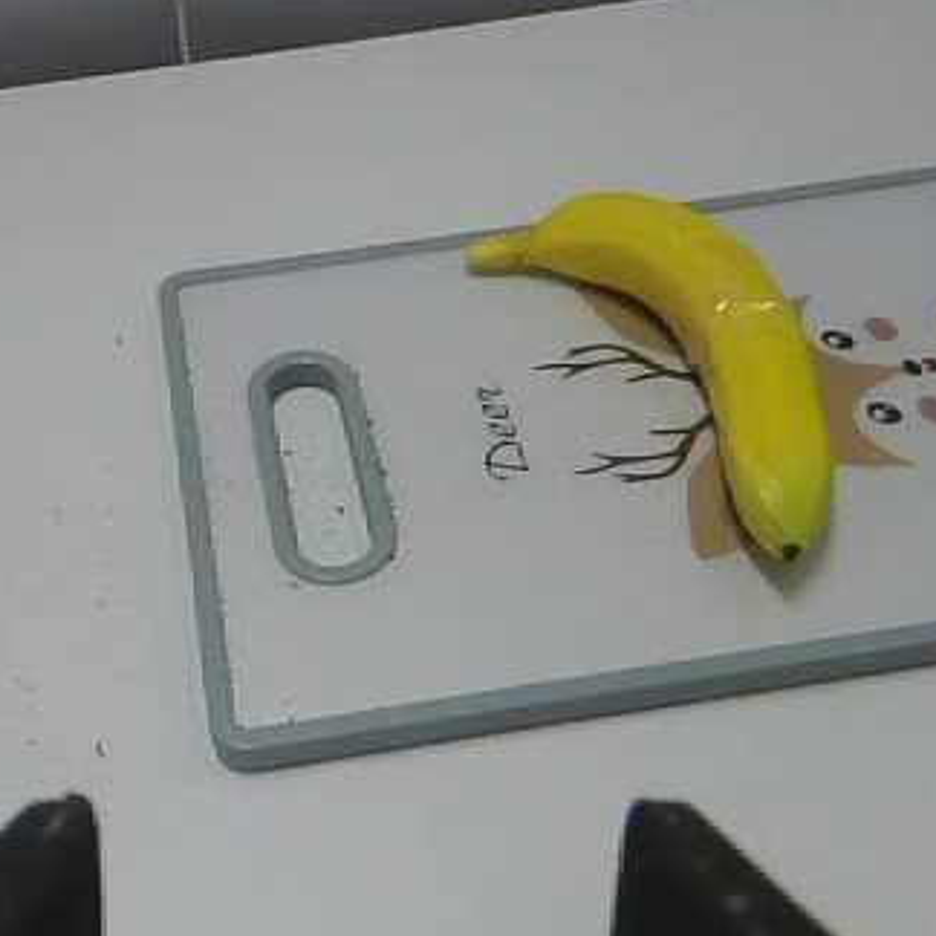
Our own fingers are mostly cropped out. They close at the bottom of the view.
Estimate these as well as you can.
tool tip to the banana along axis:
38.5 cm
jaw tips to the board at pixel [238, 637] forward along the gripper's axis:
30.7 cm
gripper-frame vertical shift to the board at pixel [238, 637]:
11.6 cm down
